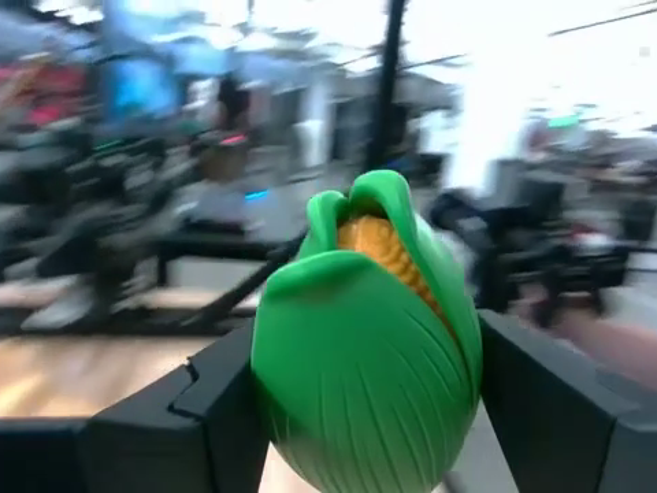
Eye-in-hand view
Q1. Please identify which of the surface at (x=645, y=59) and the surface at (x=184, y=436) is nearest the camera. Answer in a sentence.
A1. The surface at (x=184, y=436) is nearer.

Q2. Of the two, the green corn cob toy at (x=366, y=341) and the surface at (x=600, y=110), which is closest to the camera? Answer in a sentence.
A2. The green corn cob toy at (x=366, y=341) is closer.

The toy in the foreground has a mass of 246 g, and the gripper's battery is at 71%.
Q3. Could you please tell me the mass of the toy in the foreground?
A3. 246 g

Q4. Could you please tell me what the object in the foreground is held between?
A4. Two dark gripper fingers

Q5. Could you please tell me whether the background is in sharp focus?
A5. No, the background is blurry.

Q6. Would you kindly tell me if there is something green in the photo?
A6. Yes, there is

